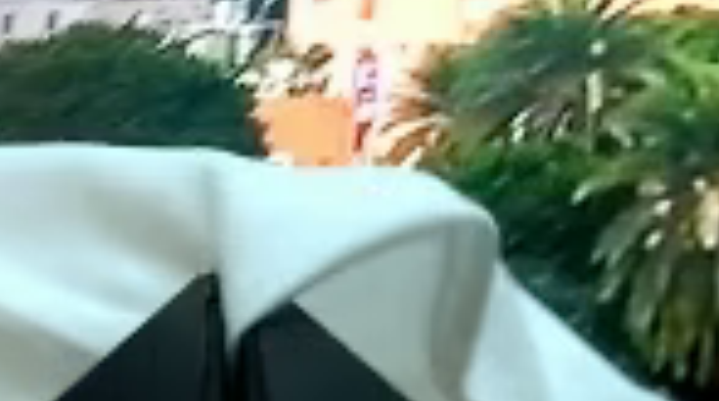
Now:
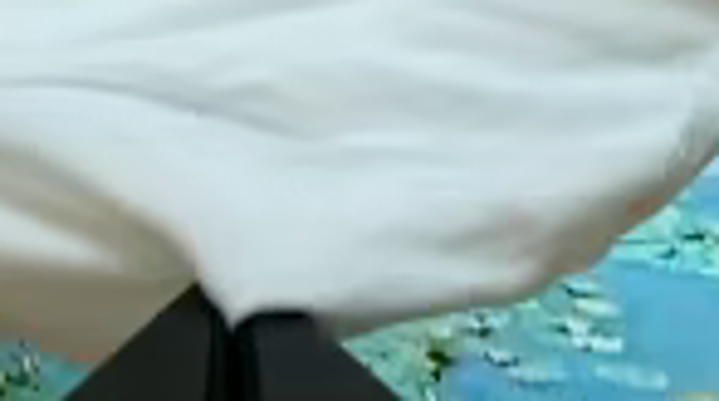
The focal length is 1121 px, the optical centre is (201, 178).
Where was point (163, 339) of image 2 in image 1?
on the gripper
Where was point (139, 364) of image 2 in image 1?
on the gripper
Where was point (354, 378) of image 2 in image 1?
on the gripper
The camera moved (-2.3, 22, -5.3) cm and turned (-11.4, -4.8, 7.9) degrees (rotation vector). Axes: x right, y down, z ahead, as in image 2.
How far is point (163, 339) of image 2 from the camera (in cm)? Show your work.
Same point in image 1: it moves with the camera, so can't triangulate
Estimated depth: about 14.0 cm
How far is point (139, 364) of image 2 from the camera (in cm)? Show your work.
Same point in image 1: it moves with the camera, so can't triangulate
Estimated depth: about 13.2 cm
